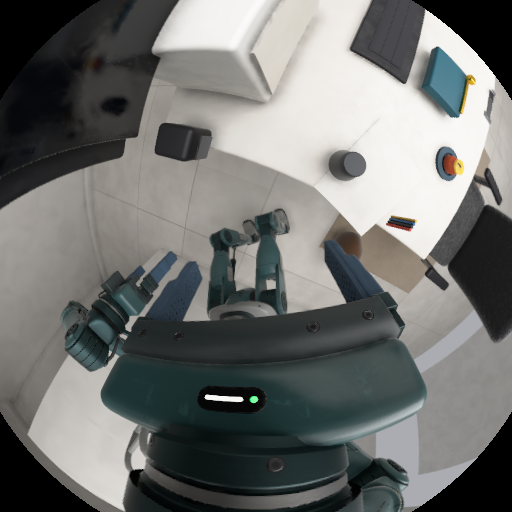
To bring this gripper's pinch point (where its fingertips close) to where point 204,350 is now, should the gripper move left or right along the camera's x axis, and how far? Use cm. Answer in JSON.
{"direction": "left", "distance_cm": 2.1}

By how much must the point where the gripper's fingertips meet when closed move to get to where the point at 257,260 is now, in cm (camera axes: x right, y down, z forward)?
(0.3, 1.5, 62.6)

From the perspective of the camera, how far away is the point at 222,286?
810 mm

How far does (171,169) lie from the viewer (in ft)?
4.119

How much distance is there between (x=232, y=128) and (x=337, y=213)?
1.056 metres

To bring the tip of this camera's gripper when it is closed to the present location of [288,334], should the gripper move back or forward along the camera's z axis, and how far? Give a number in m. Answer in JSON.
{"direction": "back", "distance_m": 0.098}

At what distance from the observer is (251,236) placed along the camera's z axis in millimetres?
1330

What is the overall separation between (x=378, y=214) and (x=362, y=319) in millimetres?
533

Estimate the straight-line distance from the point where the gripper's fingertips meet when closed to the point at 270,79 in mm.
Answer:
357

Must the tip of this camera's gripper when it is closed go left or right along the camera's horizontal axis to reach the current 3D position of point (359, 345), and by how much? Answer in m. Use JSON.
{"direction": "right", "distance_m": 0.029}

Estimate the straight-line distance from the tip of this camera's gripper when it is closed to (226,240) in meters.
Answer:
0.827

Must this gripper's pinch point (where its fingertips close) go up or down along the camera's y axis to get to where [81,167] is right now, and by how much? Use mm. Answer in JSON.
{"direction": "up", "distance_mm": 128}

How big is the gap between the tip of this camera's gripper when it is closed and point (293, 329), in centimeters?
9.9

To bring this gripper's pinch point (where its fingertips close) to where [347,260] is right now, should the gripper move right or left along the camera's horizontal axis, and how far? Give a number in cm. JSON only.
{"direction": "right", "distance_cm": 5.6}

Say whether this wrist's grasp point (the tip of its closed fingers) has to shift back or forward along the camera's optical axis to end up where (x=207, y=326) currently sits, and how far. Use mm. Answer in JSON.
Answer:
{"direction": "back", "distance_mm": 88}

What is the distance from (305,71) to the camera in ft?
0.899

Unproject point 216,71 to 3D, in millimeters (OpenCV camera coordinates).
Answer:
(-65, -304, 181)

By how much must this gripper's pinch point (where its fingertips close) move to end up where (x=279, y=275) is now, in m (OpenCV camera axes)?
(0.091, 0.074, 0.564)

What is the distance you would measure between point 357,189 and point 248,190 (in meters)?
0.950

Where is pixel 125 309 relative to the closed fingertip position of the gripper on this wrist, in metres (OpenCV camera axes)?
(-0.204, 0.078, 0.066)
